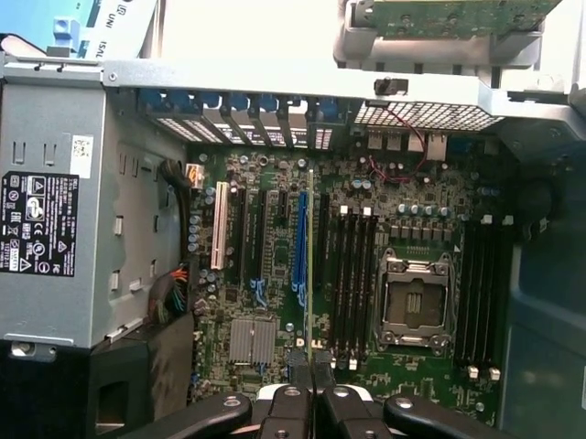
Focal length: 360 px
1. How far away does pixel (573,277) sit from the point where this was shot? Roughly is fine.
Maybe 11 inches.
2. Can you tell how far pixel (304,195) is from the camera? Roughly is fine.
Roughly 14 inches.
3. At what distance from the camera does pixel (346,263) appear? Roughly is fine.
Depth: 14 inches.
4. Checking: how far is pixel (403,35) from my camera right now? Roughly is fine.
14 inches from the camera.
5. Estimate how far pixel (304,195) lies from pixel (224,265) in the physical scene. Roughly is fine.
4 inches or so.
